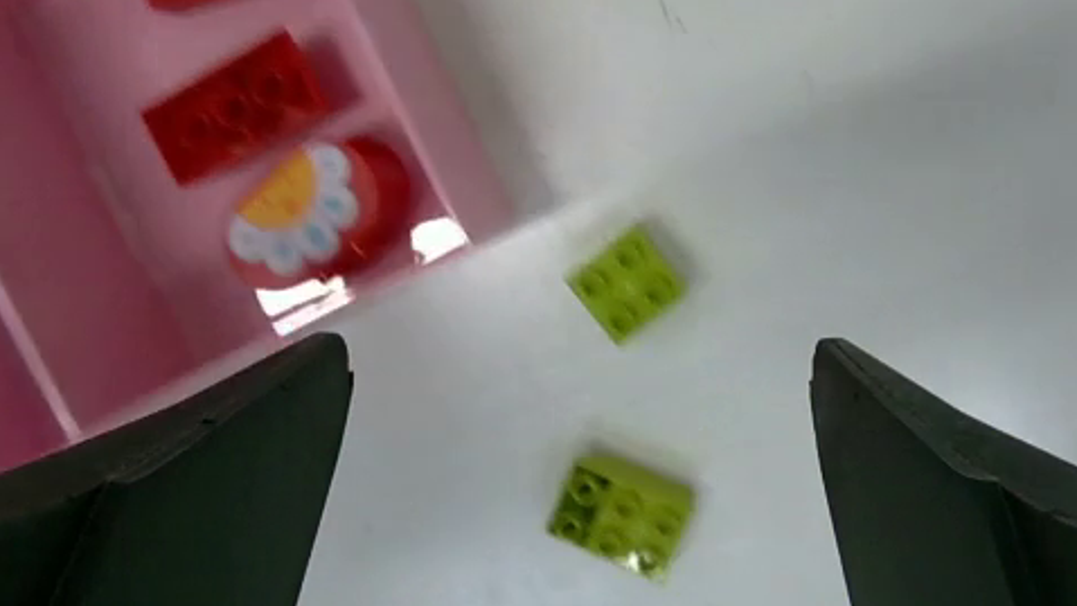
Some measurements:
[request] Find the distance between the red lego seen at (257, 97) and the wider pink bin seen at (61, 293). Tell me briefly.
[reply] Straight line: 94 mm.
[request] depth of the red lego seen at (257, 97)
Tell me briefly.
[reply] Close to 311 mm.
[request] What depth does the camera see the wider pink bin at? Answer in a sentence.
[reply] It's roughly 299 mm from the lens.
[request] Not the length, the width: how wide is the red lego seen at (257, 97)? Answer in a sentence.
[reply] My estimate is 33 mm.
